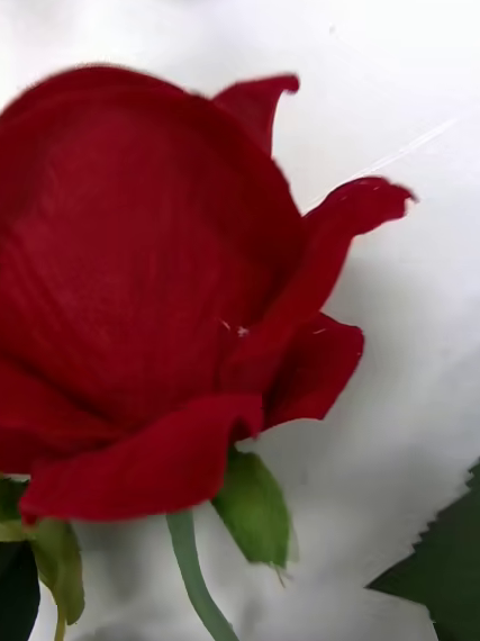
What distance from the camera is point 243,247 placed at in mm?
81

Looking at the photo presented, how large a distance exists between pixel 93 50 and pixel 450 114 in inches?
4.07

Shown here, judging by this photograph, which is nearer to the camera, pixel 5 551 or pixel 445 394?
pixel 5 551

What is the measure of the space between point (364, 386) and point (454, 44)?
10.0cm

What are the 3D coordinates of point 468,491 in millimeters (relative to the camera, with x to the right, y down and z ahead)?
(61, 46, 116)

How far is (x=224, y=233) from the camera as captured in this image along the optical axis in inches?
3.12

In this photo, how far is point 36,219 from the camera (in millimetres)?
72

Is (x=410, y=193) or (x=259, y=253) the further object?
(x=410, y=193)

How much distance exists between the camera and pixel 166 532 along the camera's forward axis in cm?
11.7

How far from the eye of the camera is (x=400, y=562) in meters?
0.115

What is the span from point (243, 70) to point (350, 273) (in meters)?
0.066

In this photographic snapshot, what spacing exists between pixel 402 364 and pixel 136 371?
0.076 metres

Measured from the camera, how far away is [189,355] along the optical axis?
0.077m

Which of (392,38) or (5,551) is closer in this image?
(5,551)

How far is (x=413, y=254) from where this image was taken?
12.2cm

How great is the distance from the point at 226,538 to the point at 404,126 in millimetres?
124

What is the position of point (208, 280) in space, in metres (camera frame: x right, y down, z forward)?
(-0.006, -0.007, 0.078)

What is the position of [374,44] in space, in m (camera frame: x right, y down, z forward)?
(0.038, -0.079, 0.127)

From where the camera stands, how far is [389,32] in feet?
0.418

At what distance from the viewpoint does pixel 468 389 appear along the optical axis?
0.119 meters

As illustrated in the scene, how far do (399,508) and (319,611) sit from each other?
3.5 cm
